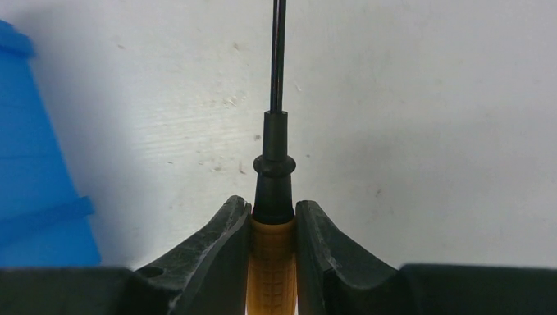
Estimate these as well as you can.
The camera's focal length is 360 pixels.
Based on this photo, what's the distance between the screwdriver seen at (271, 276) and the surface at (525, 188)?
25 cm
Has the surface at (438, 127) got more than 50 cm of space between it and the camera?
no
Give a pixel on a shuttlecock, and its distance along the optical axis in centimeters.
shuttlecock not visible
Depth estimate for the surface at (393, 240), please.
28 cm
